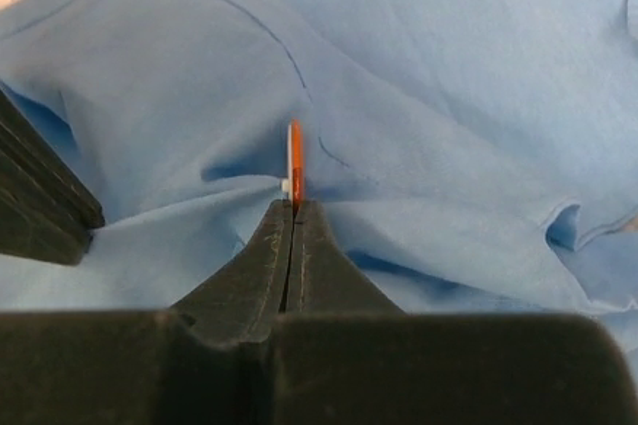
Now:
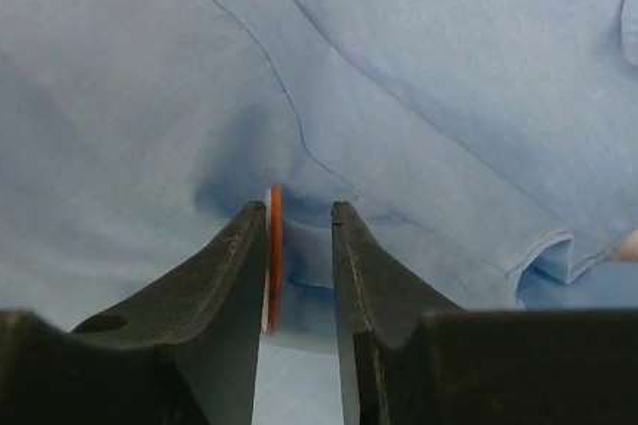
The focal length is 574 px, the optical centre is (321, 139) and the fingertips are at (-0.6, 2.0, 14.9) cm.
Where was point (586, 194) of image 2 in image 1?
[601, 167]
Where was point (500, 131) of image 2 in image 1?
[518, 110]
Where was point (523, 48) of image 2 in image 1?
[538, 34]
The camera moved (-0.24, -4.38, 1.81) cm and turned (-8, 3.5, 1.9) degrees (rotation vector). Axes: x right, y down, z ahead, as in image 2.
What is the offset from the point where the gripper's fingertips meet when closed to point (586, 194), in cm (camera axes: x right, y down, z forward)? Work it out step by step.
In image 1: (601, 167)
Lens distortion: small
Corrected for the turn = (601, 167) rotated by (8, -3.5, -1.9) degrees = (559, 78)
Disparity in y = 78 − 194 = -116 px
Pixels from centre = 78 − 139 = -61 px
Depth = (focal length × move down − pixels from centre × move ahead) ÷ disparity = (574 × (-4.38) − (-61) × 1.81) ÷ (-116) = (-2514.12 − (-110.41)) ÷ (-116) = -2403.71 ÷ (-116) = 20.7 cm
Right of the camera = (x − centre x) × depth ÷ focal length = (586 − 321) × 20.7 ÷ 574 = 9.6 cm
Down from the camera = (y − centre y) × depth ÷ focal length = (194 − 139) × 20.7 ÷ 574 = 2.0 cm
From the fingertips = (right, down, depth) − fingertips = (9.6, 2.0, 20.7) − (-0.6, 2.0, 14.9) = (10.2, 0.0, 5.8) cm
Between the fingers? no
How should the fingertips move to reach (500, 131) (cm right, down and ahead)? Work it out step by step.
In image 1: (518, 110)
Lens distortion: small
Corrected for the turn = (518, 110) rotated by (8, -3.5, -1.9) degrees = (480, 24)
Disparity in y = 24 − 131 = -107 px
Pixels from centre = 24 − 139 = -115 px
Depth = (focal length × move down − pixels from centre × move ahead) ÷ disparity = (574 × (-4.38) − (-115) × 1.81) ÷ (-107) = (-2514.12 − (-208.15)) ÷ (-107) = -2305.97 ÷ (-107) = 21.6 cm
Right of the camera = (x − centre x) × depth ÷ focal length = (500 − 321) × 21.6 ÷ 574 = 6.7 cm
Down from the camera = (y − centre y) × depth ÷ focal length = (131 − 139) × 21.6 ÷ 574 = -0.3 cm
From the fingertips = (right, down, depth) − fingertips = (6.7, -0.3, 21.6) − (-0.6, 2.0, 14.9) = (7.3, -2.3, 6.7) cm
Between the fingers? no
